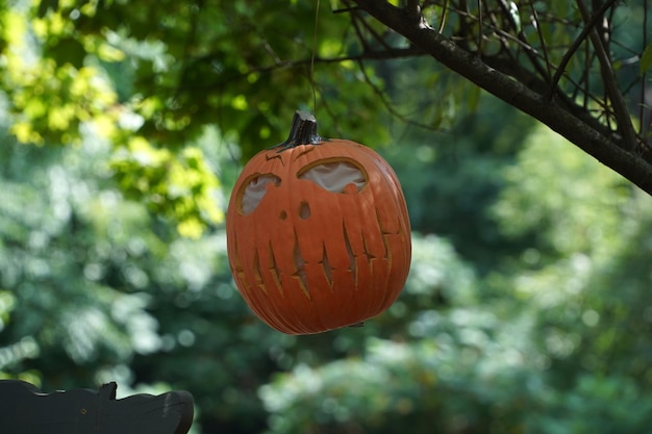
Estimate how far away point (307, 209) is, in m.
3.03
